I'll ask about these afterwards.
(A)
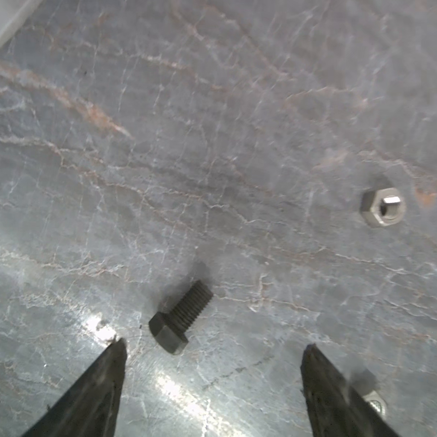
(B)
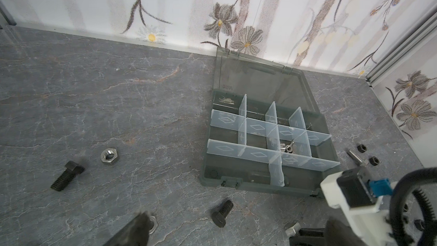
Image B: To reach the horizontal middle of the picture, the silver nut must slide right.
